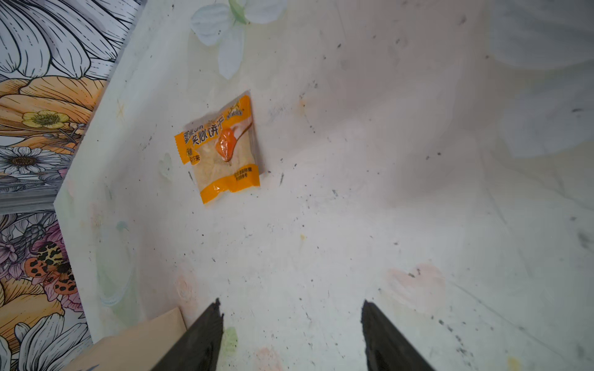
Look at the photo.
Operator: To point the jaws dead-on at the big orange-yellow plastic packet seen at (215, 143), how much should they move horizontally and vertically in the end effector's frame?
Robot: left 6.8 cm, then up 4.2 cm
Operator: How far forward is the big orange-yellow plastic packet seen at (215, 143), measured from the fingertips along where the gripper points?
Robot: 13.3 cm
